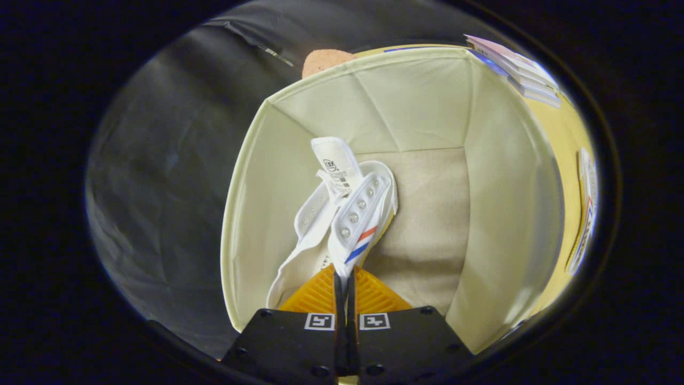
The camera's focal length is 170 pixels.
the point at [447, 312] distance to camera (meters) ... 0.167
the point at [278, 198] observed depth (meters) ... 0.161
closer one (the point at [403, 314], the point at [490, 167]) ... point at [403, 314]
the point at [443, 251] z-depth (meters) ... 0.189
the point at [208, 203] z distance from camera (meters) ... 0.365
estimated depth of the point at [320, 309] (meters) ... 0.078
